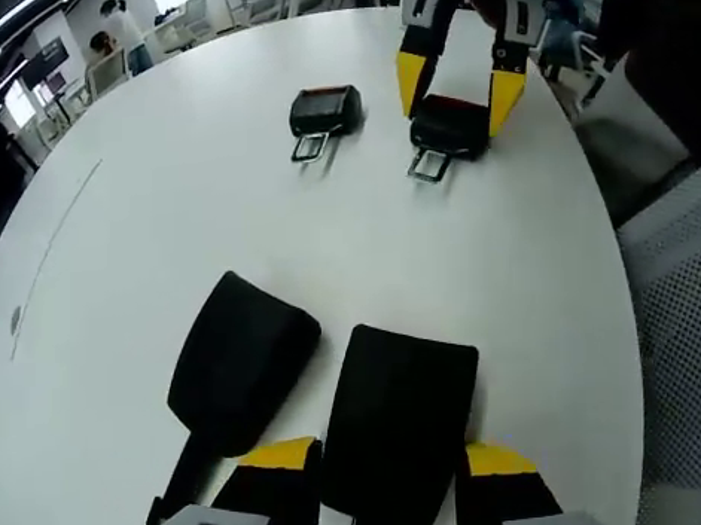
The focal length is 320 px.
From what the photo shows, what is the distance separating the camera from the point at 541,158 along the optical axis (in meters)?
0.196

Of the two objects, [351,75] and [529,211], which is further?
[351,75]

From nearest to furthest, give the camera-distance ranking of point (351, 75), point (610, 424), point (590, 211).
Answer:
point (610, 424), point (590, 211), point (351, 75)

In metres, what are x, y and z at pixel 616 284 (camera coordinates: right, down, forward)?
(0.158, 0.009, 0.139)

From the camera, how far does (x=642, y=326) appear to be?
12.8 cm

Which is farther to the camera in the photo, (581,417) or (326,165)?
(326,165)

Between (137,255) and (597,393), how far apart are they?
0.312 metres

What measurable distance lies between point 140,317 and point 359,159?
18.4cm

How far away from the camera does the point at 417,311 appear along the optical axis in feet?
0.496

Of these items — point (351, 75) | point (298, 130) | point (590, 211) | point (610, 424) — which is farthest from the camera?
point (351, 75)

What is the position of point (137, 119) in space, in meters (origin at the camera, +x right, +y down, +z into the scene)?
(-0.313, -0.214, 0.348)

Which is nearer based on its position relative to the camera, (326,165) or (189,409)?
(189,409)

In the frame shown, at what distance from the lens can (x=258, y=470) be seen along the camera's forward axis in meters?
0.076

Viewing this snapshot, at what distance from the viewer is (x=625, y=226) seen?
0.510ft

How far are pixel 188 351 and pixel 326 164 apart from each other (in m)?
0.150

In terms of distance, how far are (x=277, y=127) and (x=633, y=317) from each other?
0.298 metres

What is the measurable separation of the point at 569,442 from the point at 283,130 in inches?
11.42

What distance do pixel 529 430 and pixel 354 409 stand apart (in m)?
0.085

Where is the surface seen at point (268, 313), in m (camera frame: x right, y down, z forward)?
(-0.035, 0.021, 0.130)

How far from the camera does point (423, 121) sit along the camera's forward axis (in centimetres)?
19.4

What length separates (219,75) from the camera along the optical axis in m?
0.356

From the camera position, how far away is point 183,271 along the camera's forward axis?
0.612ft

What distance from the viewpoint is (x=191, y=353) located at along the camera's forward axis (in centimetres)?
12.6
